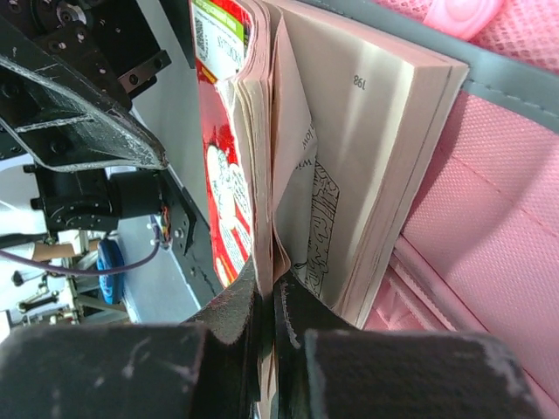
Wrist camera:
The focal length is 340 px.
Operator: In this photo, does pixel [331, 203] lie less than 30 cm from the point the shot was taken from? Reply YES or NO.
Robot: YES.
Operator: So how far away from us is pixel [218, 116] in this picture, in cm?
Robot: About 16.2 cm.
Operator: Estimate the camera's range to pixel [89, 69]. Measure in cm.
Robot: About 17.8 cm.
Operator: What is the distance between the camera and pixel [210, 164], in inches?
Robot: About 7.4 in.
